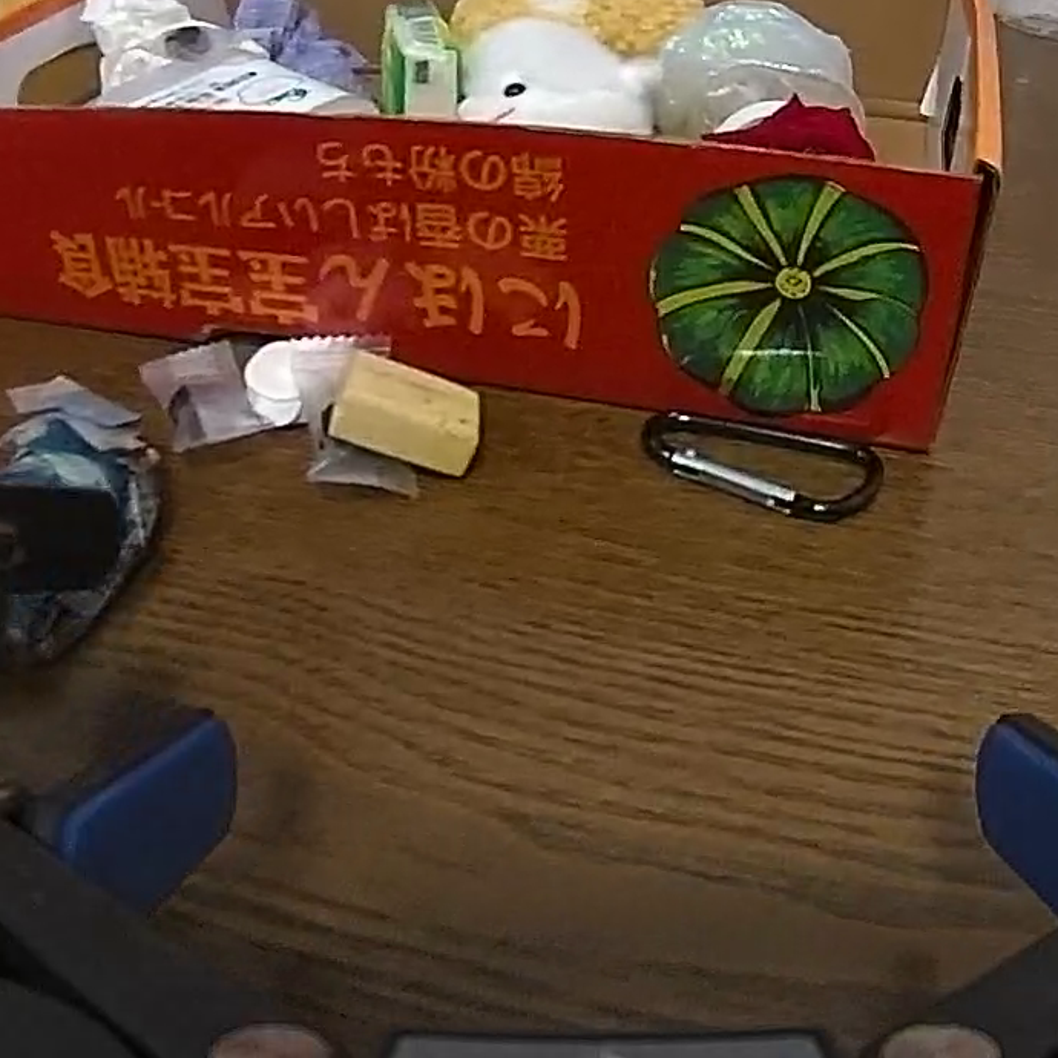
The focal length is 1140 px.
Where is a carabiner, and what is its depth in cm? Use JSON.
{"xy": [687, 462], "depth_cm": 25.4}
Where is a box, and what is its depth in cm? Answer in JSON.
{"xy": [653, 276], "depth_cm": 24.9}
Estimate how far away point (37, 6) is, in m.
0.36
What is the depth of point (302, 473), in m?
0.26
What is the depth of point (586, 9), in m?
0.38
